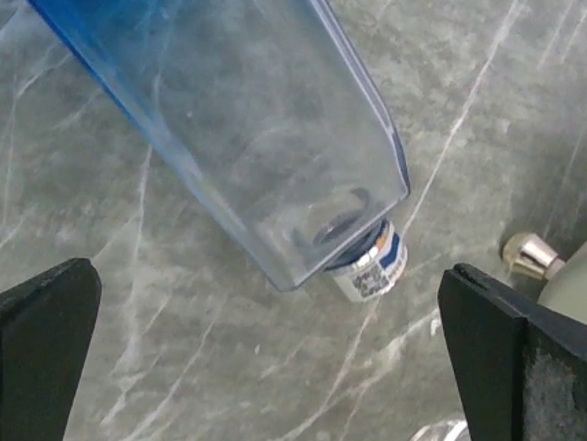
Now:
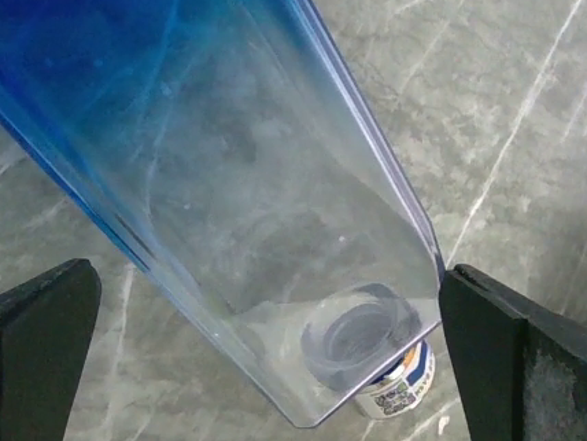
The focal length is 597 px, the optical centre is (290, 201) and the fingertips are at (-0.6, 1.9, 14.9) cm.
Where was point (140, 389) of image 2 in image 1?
[158, 273]
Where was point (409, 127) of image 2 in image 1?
[388, 51]
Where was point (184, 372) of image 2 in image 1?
[196, 261]
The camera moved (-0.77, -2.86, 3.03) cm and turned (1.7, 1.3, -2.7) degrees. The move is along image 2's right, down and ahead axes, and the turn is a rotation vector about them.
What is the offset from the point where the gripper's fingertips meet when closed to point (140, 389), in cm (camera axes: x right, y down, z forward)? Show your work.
Same point in image 1: (158, 273)
Lens distortion: small
Without the rotation = (158, 273) rotated by (-1.7, -1.3, 2.7) degrees = (139, 285)
Disparity in y = 285 - 389 = -104 px
Pixels from centre = 285 - 201 = 84 px
Depth = (focal length * move down - pixels from centre * move ahead) / disparity = (597 * (-2.86) - 84 * 3.03) / (-104) = (-1707.42 - 254.52) / (-104) = -1961.94 / (-104) = 18.9 cm
Right of the camera = (x - centre x) * depth / focal length = (140 - 290) * 18.9 / 597 = -4.7 cm
Down from the camera = (y - centre y) * depth / focal length = (389 - 201) * 18.9 / 597 = 6.0 cm
From the fingertips = (right, down, depth) - fingertips = (-4.7, 6.0, 18.9) - (-0.6, 1.9, 14.9) = (-4.1, 4.1, 4.0) cm
If I closed now, would that point be between the fingertips? no
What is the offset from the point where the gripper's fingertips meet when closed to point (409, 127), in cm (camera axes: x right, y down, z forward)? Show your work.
Same point in image 1: (388, 51)
Lens distortion: small
Without the rotation = (388, 51) rotated by (-1.7, -1.3, 2.7) degrees = (380, 75)
Disparity in y = 75 - 127 = -52 px
Pixels from centre = 75 - 201 = -126 px
Depth = (focal length * move down - pixels from centre * move ahead) / disparity = (597 * (-2.86) - (-126) * 3.03) / (-52) = (-1707.42 - (-381.78)) / (-52) = -1325.64 / (-52) = 25.5 cm
Right of the camera = (x - centre x) * depth / focal length = (409 - 290) * 25.5 / 597 = 5.1 cm
Down from the camera = (y - centre y) * depth / focal length = (127 - 201) * 25.5 / 597 = -3.2 cm
From the fingertips = (right, down, depth) - fingertips = (5.1, -3.2, 25.5) - (-0.6, 1.9, 14.9) = (5.7, -5.1, 10.6) cm
If I closed now, would that point be between the fingertips? no
